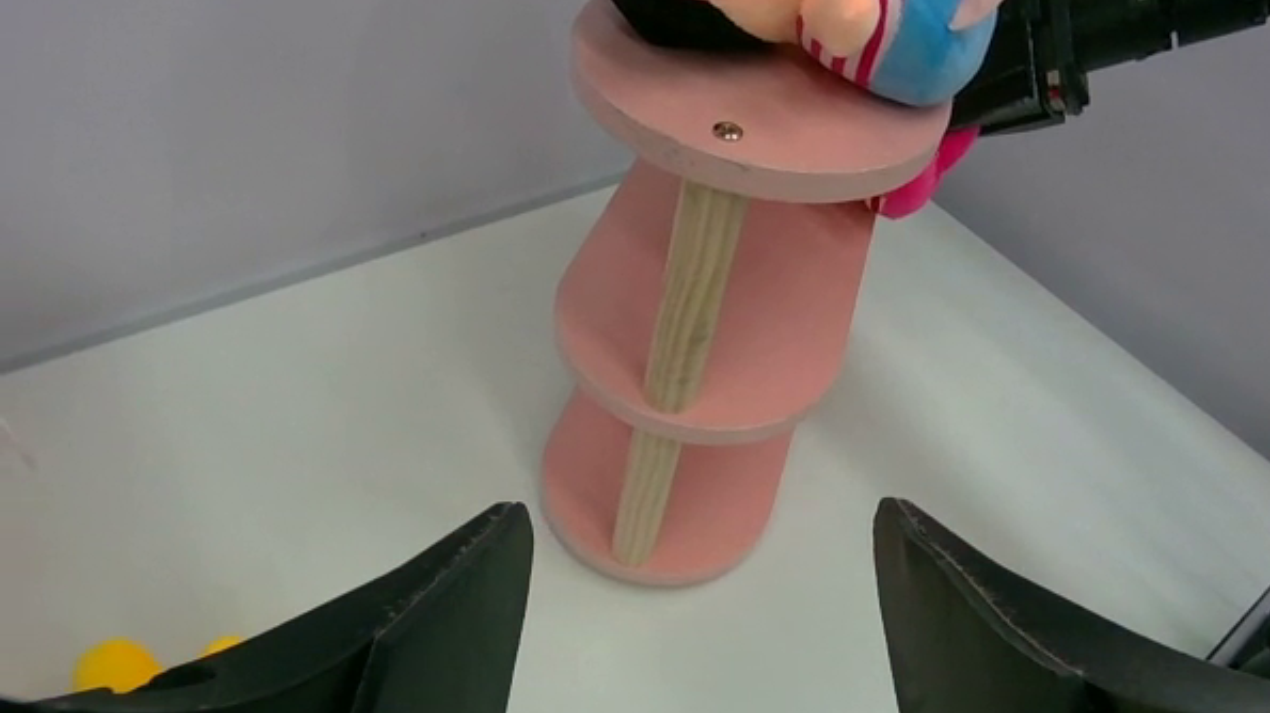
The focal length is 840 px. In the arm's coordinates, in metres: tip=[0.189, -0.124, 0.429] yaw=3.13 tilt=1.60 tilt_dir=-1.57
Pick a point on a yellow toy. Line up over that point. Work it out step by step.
Yellow toy: at (120, 664)
Going straight down, the gripper lands: below the image
Error right in the image ≈ -0.263 m
Error up in the image ≈ 0.106 m
Image right, in the arm's axes = (cos(yaw), sin(yaw)) = (cos(3.13), sin(3.13)) = (-1.000, 0.012)
Image up, in the arm's axes = (-sin(yaw), cos(yaw)) = (-0.012, -1.000)
Move = error right × image right + error up × image up = -0.263 × (-1.000, 0.012) + 0.106 × (-0.012, -1.000) = (0.262, -0.109) m
Target = tip + move = (0.189, -0.124) + (0.262, -0.109) = (0.451, -0.233) m
Length of the move = √(0.262² + (-0.109)²) = 0.284 m
Already lined up (within 0.02 m)? 0.284 ≥ 0.02, so no
